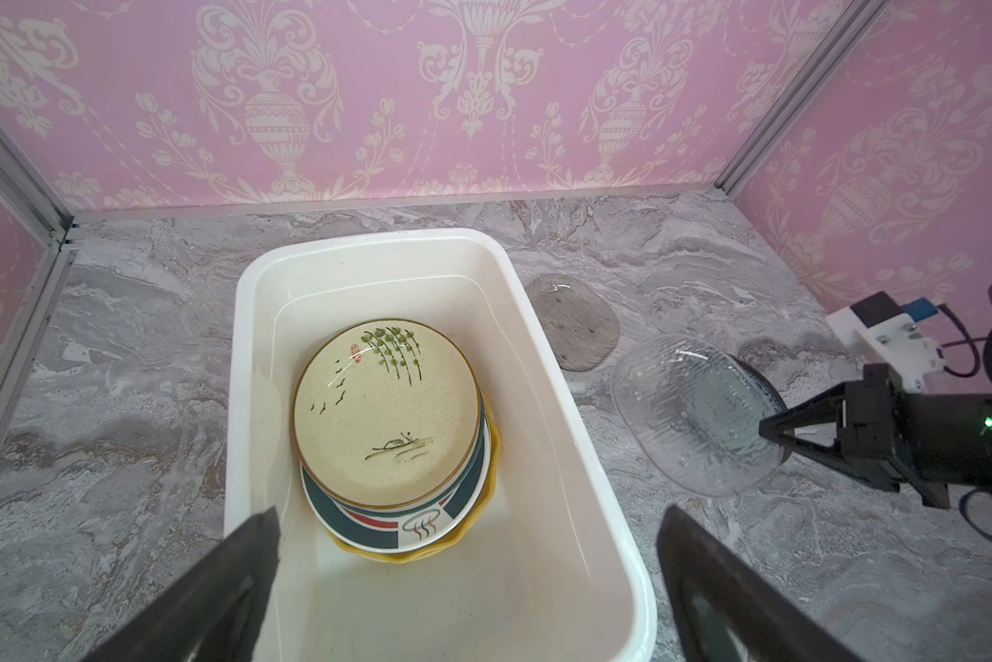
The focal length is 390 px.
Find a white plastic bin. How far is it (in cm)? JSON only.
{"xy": [539, 590], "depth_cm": 37.3}
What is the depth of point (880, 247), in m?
0.636
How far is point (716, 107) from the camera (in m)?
0.708
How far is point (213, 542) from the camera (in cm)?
36.0
